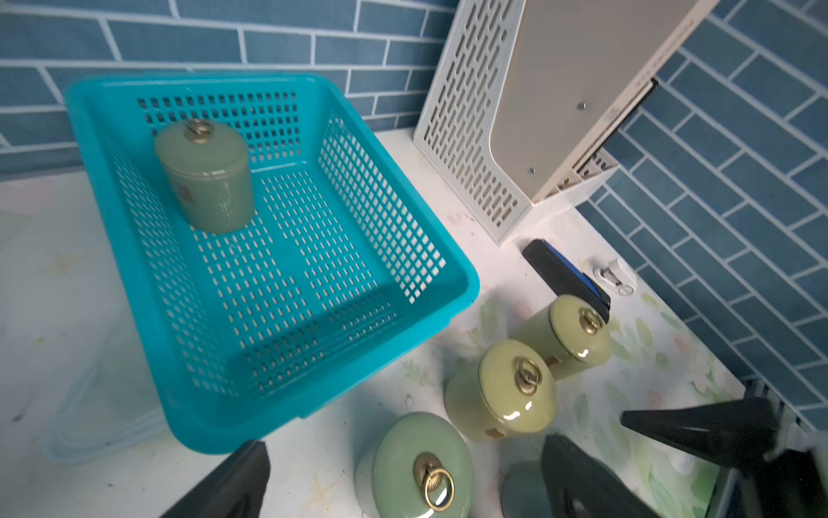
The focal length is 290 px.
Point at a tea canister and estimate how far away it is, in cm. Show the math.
Pixel: (199, 148)
Edge pixels: (173, 191), (247, 157)
Apparent span = sqrt((247 - 173)^2 + (191 - 157)^2) = 81 px
Real span ≈ 7.9 cm
Depth = focal length * real span / apparent span = 290 * 7.9 / 81 = 28.3 cm
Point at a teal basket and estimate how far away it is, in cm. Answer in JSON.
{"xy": [277, 310], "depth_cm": 32.6}
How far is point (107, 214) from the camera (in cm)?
21.6
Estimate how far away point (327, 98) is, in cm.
38.7
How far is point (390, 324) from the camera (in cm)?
35.6
